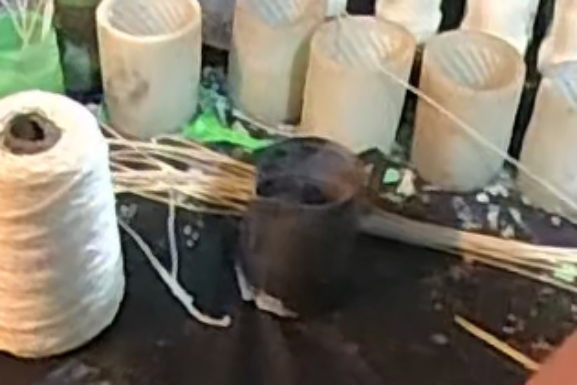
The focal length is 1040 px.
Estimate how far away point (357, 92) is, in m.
0.88
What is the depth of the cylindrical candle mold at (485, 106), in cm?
90.2
